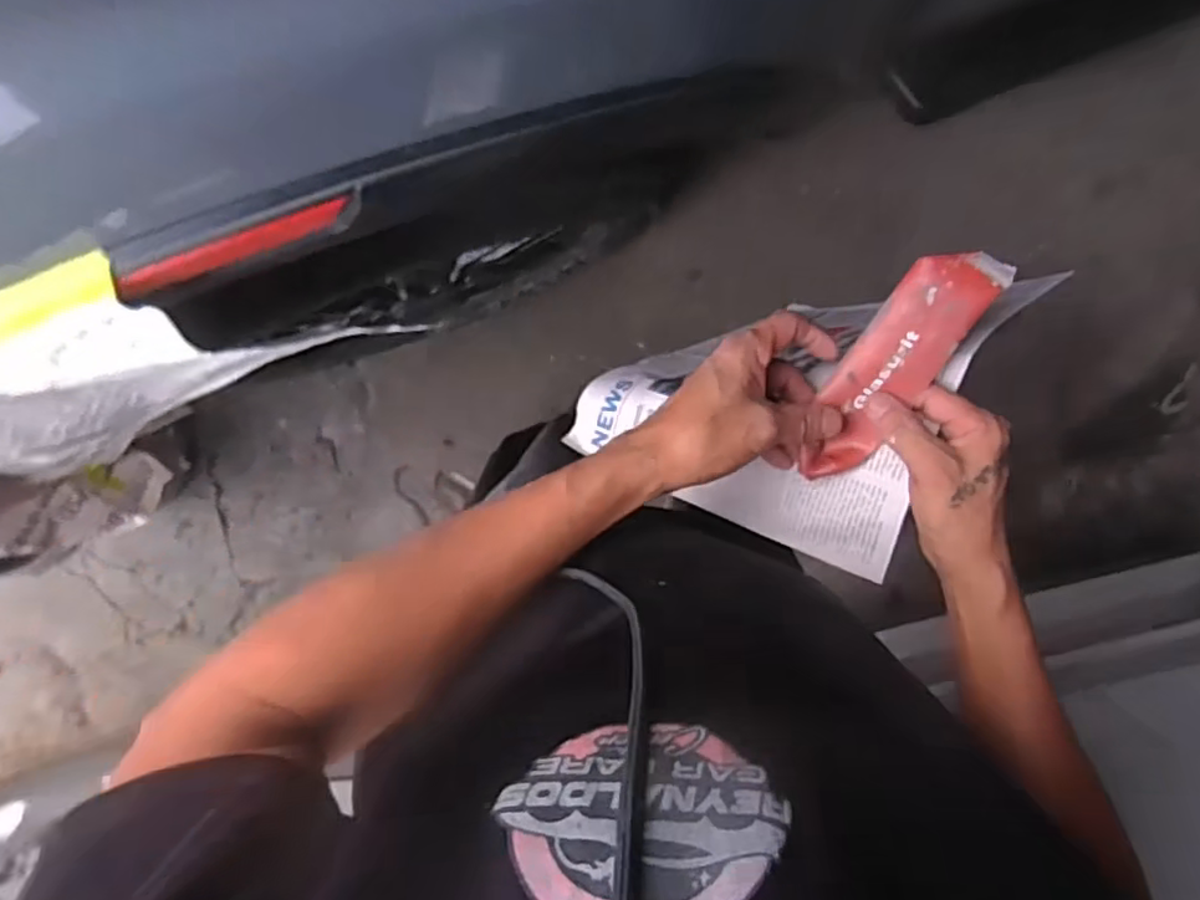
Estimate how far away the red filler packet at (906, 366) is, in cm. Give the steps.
Edge pixels: (980, 252), (805, 476)
Real span ≈ 18.0 cm
Span in the image = √((980 - 805)² + (476 - 252)²) = 284 px
Focal length ≈ 740 px
Distance from the camera = focal length × real span / span in the image = 740 × 18.0 / 284 = 46.9 cm
